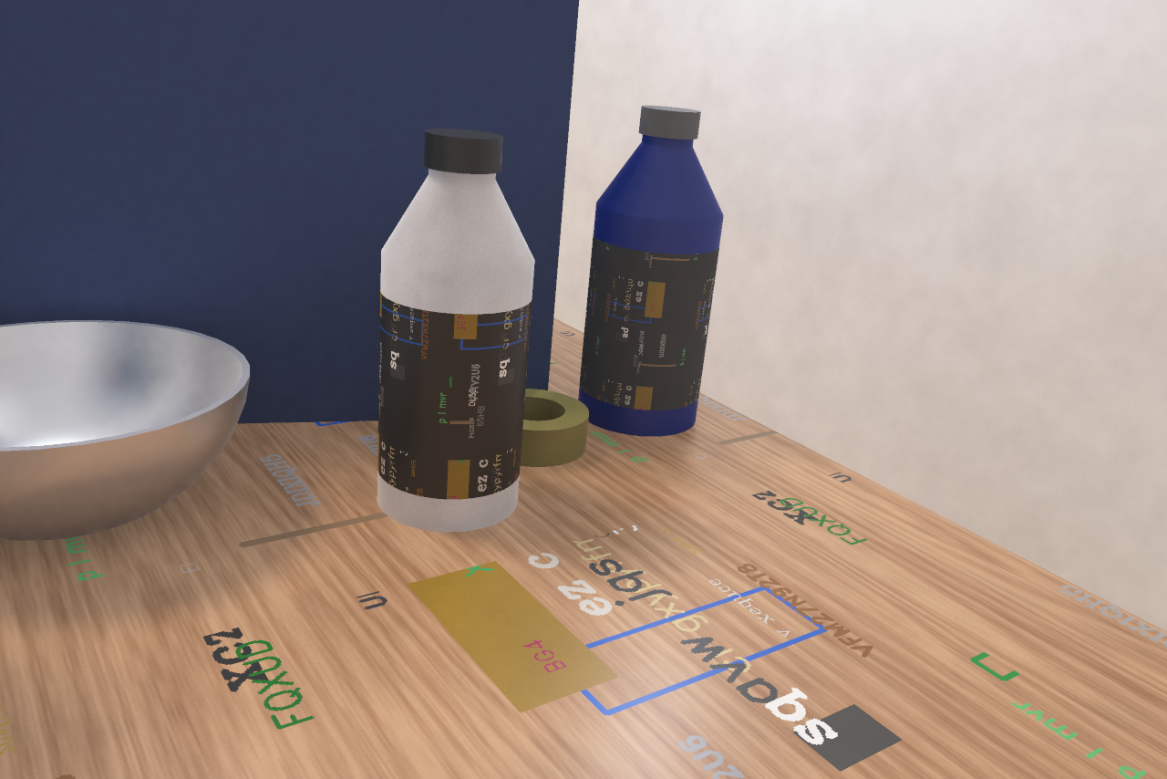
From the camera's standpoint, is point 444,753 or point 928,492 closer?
point 444,753

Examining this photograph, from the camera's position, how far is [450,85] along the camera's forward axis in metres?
0.454

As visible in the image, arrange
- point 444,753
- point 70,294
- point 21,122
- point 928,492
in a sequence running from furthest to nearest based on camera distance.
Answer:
point 928,492
point 70,294
point 21,122
point 444,753

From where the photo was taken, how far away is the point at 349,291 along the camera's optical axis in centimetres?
47.6

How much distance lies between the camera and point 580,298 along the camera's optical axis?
1.099 m

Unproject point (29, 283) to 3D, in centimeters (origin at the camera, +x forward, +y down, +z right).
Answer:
(43.7, -4.8, -24.8)

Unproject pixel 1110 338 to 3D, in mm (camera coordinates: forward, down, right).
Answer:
(617, -32, 333)

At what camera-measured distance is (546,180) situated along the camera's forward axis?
482mm

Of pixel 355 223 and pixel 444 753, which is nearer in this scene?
pixel 444 753

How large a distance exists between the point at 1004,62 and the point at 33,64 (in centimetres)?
57.1

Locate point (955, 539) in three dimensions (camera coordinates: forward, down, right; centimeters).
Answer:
(43.5, 6.7, 16.6)

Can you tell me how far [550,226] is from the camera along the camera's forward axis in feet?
1.610

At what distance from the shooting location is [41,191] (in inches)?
16.74

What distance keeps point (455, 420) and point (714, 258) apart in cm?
18.3

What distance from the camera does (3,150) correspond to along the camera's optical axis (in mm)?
416

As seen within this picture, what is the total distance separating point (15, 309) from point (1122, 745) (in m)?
0.471

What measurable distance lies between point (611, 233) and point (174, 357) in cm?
21.4

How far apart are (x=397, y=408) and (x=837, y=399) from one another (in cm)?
50.6

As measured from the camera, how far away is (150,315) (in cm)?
45.5

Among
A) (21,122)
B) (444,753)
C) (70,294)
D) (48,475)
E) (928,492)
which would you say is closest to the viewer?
(444,753)

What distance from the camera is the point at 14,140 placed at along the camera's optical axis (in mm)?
416

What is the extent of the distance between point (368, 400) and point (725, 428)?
192 millimetres

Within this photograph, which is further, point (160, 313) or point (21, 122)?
point (160, 313)
